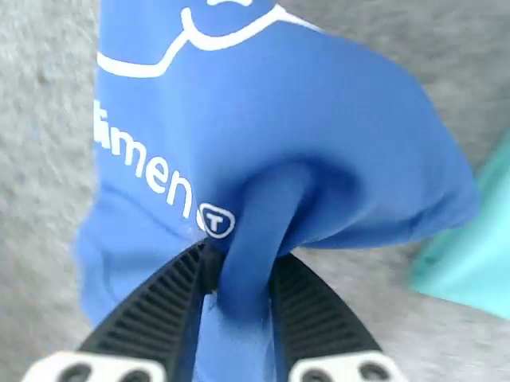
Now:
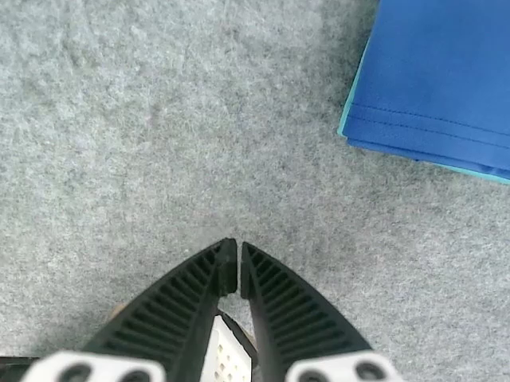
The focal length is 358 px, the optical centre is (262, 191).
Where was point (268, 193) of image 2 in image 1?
hidden
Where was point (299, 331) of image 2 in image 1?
on the gripper
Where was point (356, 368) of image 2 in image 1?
on the gripper
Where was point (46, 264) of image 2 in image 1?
hidden
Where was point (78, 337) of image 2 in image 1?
out of view
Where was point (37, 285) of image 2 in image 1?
out of view
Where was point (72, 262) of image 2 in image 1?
hidden
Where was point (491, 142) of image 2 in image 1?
out of view
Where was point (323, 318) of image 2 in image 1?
on the gripper
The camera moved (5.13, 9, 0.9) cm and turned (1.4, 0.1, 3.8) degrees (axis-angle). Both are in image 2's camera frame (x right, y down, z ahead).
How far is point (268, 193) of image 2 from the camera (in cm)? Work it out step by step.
Same point in image 1: hidden, so can't triangulate
Depth by eye: about 23.0 cm
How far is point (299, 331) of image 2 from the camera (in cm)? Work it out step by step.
Same point in image 1: it moves with the camera, so can't triangulate
Depth by eye: about 8.9 cm
